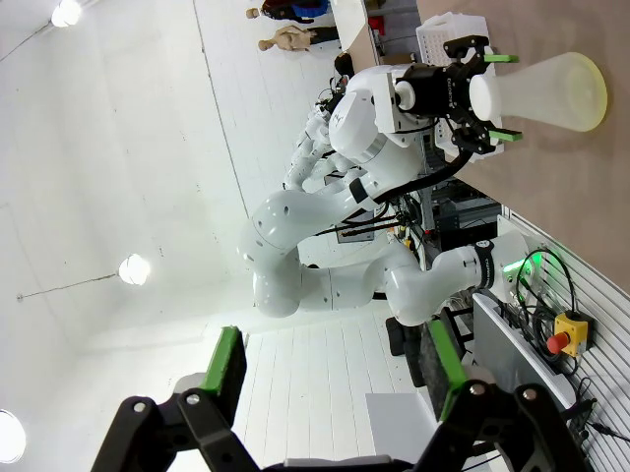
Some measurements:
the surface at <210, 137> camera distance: 4.23 m
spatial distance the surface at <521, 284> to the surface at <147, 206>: 4.66 m
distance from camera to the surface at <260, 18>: 3.76 m
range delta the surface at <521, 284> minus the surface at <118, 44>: -2.83 m
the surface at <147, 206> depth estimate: 4.46 m
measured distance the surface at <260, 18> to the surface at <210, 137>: 1.64 m
